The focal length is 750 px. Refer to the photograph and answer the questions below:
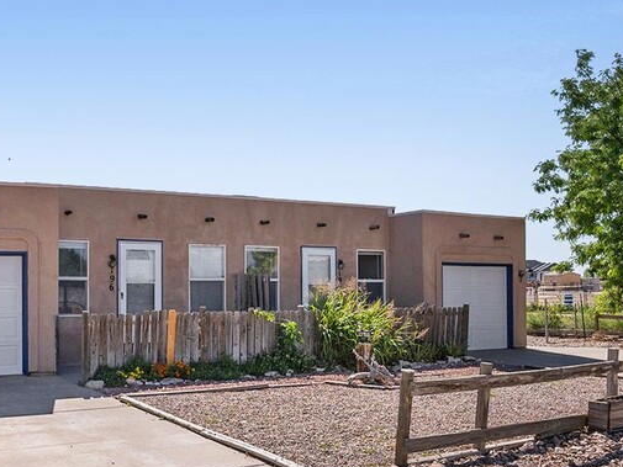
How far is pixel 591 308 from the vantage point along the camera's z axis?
25.5m

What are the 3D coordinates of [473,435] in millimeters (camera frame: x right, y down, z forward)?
(1442, 1880, 7039)

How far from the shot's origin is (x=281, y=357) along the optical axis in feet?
44.9

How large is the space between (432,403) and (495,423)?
5.51 feet

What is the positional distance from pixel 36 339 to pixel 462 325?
9.06m

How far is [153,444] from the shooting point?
24.5ft

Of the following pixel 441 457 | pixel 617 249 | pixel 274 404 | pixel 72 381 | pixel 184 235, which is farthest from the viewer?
pixel 617 249

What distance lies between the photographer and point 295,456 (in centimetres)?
707

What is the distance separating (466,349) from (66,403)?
996 centimetres

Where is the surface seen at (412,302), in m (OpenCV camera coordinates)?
(2.28, 1.69, 18.10)

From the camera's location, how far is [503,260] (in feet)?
64.9

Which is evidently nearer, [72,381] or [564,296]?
[72,381]

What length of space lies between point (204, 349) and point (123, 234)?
10.6 feet

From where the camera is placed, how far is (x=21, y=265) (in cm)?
1270

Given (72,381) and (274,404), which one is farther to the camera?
(72,381)

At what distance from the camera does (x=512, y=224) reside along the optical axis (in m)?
19.9

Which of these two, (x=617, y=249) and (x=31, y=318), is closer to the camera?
(x=31, y=318)

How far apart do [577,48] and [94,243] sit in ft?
51.5

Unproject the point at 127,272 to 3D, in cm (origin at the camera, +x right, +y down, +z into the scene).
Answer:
(-382, 83, 1493)

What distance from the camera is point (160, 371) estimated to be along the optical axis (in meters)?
12.3

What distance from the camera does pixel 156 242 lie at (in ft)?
49.9

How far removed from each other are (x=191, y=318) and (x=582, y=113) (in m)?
14.6

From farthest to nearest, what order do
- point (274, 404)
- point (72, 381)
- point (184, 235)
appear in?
point (184, 235), point (72, 381), point (274, 404)
